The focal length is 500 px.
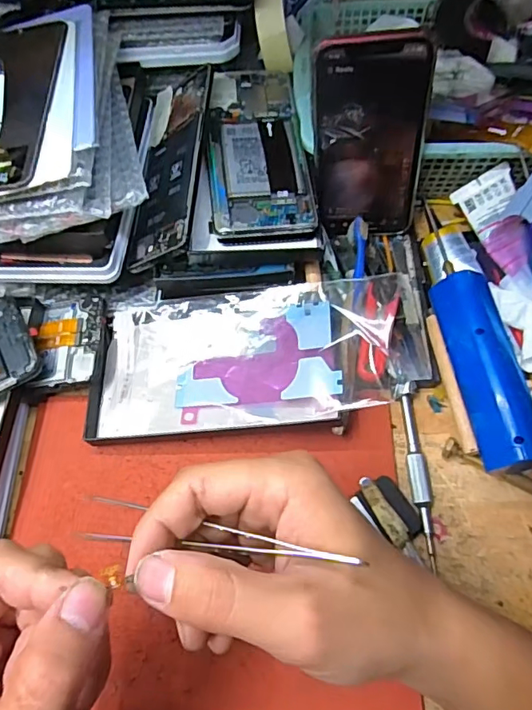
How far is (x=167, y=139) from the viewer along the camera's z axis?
0.387 metres

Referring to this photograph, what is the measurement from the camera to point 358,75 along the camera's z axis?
31.4cm

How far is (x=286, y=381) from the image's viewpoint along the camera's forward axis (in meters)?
0.331

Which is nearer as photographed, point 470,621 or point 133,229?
point 470,621

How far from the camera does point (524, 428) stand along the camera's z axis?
28.8 centimetres

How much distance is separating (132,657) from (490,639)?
0.648ft

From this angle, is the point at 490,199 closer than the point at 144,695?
No

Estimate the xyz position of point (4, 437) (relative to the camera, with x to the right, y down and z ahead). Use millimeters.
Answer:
(-173, 55, 332)

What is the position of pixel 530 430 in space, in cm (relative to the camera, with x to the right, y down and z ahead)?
(15.1, 4.3, 28.8)

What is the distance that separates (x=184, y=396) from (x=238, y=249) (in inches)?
4.34

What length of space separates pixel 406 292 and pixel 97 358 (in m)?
0.235

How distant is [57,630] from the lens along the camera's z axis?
0.544 ft

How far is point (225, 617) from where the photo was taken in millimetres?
167

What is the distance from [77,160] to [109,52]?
114mm

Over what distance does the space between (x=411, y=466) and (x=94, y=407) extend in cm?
21.9

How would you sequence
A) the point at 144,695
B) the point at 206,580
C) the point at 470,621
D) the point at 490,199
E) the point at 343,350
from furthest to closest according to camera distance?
the point at 490,199
the point at 343,350
the point at 144,695
the point at 470,621
the point at 206,580

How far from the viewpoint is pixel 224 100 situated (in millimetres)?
390

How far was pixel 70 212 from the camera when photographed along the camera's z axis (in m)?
0.310

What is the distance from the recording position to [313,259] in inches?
14.80

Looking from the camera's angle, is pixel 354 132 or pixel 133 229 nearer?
pixel 354 132

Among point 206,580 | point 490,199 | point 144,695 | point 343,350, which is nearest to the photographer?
point 206,580

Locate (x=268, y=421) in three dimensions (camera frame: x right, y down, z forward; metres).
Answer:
(0.002, 0.043, 0.323)

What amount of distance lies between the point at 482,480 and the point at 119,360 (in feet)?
0.865
